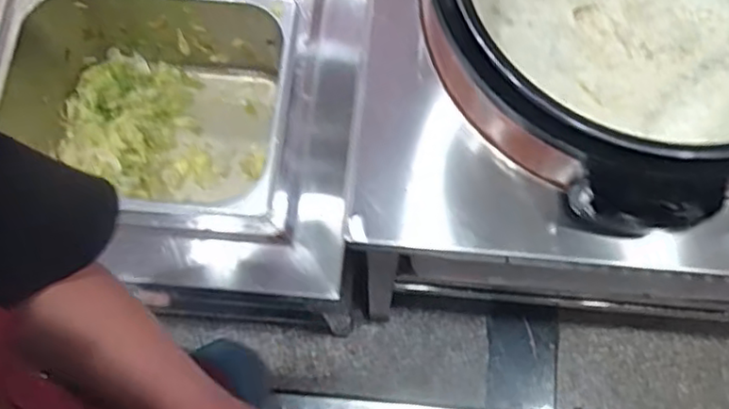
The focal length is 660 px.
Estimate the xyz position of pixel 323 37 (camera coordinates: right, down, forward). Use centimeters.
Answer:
(-4.4, -18.3, 73.3)

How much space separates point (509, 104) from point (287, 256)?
26.4 centimetres

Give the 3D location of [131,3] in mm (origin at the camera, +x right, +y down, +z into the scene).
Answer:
(-268, -231, 775)

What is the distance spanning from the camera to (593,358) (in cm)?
136.8

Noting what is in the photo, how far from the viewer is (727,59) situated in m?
0.737

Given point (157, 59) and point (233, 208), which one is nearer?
point (233, 208)

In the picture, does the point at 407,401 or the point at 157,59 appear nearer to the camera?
the point at 157,59

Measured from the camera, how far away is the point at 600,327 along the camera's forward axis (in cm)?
139.3

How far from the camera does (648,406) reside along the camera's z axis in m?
1.337

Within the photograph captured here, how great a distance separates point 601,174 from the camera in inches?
22.94

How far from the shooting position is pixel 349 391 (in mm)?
1363

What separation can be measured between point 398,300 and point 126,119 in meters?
0.748

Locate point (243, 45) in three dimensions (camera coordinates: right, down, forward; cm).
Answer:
(-15.0, -19.7, 83.2)

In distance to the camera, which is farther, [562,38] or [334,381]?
[334,381]

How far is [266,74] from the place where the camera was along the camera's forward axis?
0.877 m

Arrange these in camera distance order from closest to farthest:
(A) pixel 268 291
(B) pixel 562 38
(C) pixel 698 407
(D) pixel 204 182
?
(A) pixel 268 291 → (B) pixel 562 38 → (D) pixel 204 182 → (C) pixel 698 407

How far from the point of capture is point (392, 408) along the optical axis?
1.358 meters

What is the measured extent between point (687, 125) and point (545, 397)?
0.767 metres

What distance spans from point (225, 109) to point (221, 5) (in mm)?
151

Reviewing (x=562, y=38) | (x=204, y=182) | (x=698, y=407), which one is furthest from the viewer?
(x=698, y=407)

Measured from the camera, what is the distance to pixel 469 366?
1376mm

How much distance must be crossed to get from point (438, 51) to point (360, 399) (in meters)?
0.867

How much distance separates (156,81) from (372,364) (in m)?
0.761
